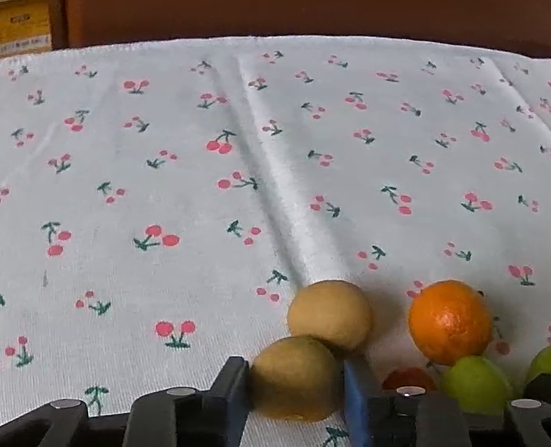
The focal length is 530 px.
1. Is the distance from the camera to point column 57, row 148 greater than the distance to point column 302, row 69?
no
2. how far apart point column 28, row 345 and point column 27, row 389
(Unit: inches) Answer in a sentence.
The distance separating point column 28, row 345 and point column 27, row 389 is roughly 0.7 inches.
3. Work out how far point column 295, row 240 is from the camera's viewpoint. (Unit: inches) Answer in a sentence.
Point column 295, row 240 lies at roughly 8.8 inches from the camera.
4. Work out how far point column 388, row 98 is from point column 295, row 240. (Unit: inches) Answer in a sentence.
distance from point column 388, row 98 to point column 295, row 240 is roughly 5.3 inches
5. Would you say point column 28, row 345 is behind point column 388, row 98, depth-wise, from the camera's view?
no
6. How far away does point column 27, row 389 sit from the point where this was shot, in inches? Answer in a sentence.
The picture puts point column 27, row 389 at a depth of 6.3 inches.
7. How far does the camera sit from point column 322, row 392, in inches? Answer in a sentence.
The depth of point column 322, row 392 is 5.7 inches.
